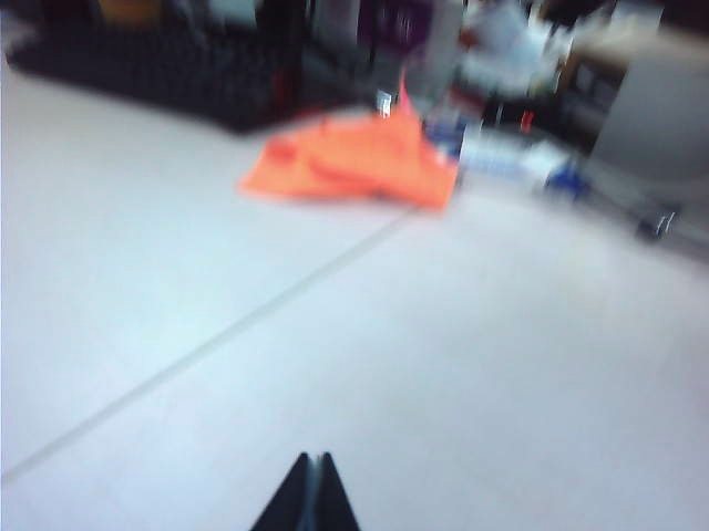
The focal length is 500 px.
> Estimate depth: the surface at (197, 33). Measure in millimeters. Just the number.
821
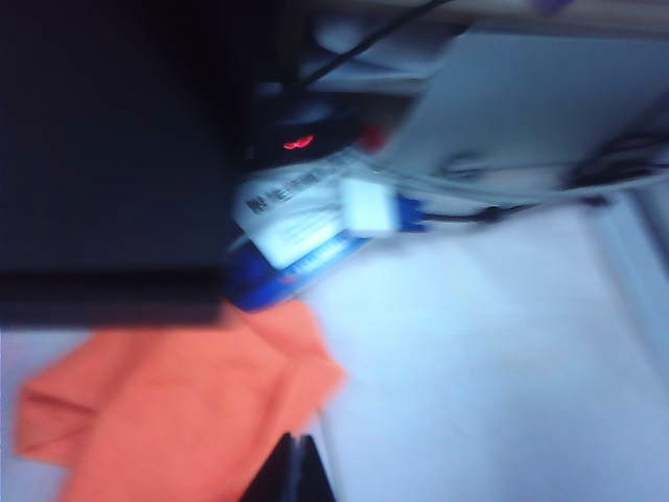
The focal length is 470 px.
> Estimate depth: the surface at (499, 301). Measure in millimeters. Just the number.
411
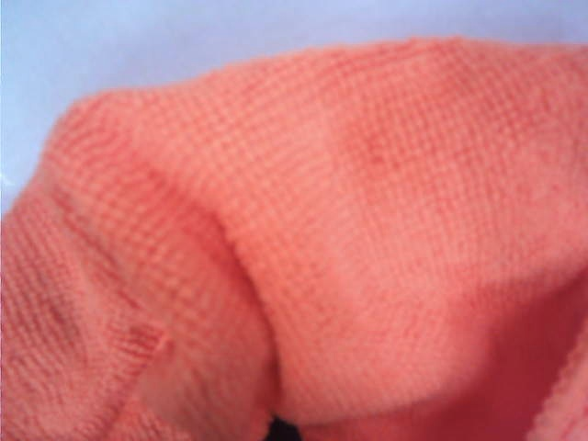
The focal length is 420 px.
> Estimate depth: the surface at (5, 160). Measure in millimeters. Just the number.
85
